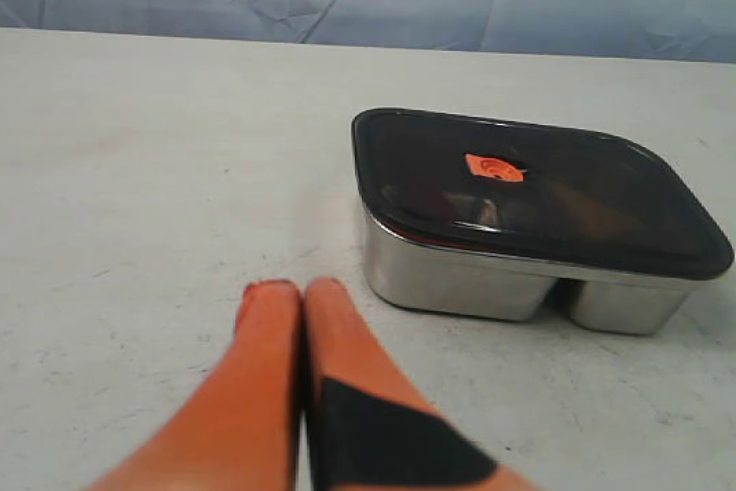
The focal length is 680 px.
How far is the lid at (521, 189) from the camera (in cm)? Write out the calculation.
Real size ≈ 21.7 cm
Endpoints: (356, 167), (708, 215)
Size in the image = √((708 − 356)² + (215 − 167)²) = 355 px
Depth = focal length × real size ÷ size in the image = 680 × 21.7 ÷ 355 = 41.6 cm
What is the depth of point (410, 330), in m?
0.407
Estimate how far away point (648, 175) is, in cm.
45.3
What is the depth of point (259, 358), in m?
0.088
